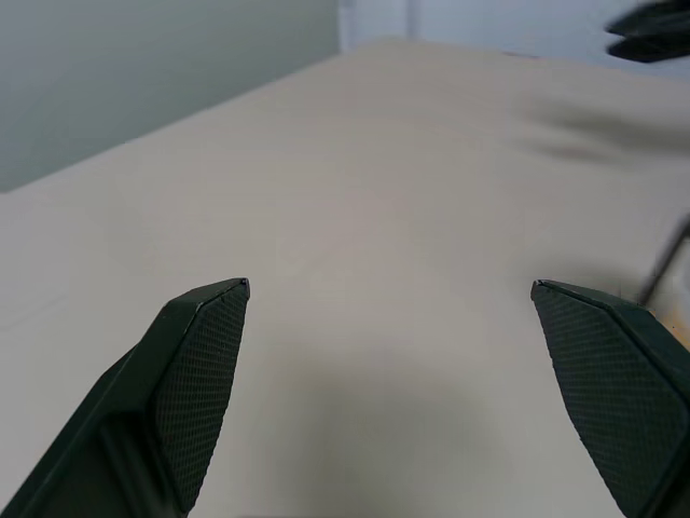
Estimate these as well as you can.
The 3D distance between the point at (157, 321) and the point at (153, 349) comes to 0.8 centimetres.
In the real scene, the point at (190, 310) and the point at (564, 315) are separated by 7.5 centimetres, point to point.
Along the camera's viewing axis, the point at (550, 346) is 9.5 centimetres out.
From the viewpoint of this photo, the point at (175, 389) is 6.3 centimetres away.
The vector from the point at (550, 346) to the point at (662, 486) has a length of 3.7 centimetres.
In camera coordinates, the point at (190, 310) has a depth of 7.5 centimetres.
